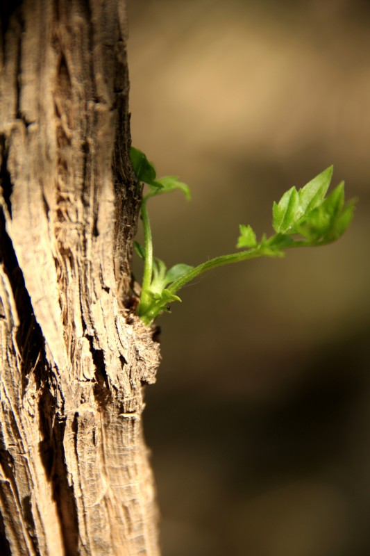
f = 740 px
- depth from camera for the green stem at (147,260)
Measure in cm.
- 19.8 cm.
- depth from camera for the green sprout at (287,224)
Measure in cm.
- 18.5 cm.
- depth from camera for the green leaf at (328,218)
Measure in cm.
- 17.6 cm.
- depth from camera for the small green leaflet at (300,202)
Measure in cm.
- 18.9 cm.
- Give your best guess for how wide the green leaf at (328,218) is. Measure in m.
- 0.009 m.
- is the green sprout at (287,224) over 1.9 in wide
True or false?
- False.
